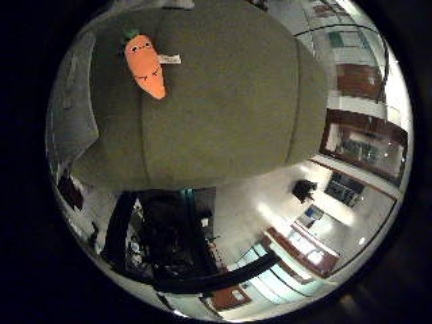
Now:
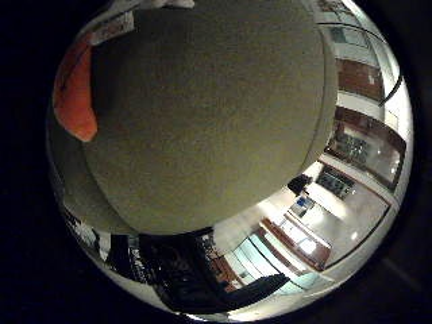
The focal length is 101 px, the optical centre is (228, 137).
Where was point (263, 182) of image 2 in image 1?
[245, 152]
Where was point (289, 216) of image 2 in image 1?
[296, 227]
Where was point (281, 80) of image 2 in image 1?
[246, 83]
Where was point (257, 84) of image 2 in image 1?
[229, 86]
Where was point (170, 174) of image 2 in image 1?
[187, 125]
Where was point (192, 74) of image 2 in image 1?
[200, 83]
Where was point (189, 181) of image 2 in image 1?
[195, 131]
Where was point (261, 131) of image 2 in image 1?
[235, 110]
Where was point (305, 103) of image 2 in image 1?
[273, 97]
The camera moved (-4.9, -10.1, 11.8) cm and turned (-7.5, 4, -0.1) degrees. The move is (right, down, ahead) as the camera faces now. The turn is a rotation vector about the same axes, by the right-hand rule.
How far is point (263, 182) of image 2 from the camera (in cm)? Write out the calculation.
In image 1: (245, 152)
Lens distortion: too large to triangulate
Depth ≈ 21.6 cm
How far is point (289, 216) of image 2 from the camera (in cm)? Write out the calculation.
In image 1: (296, 227)
Lens distortion: too large to triangulate
Depth ≈ 349.6 cm
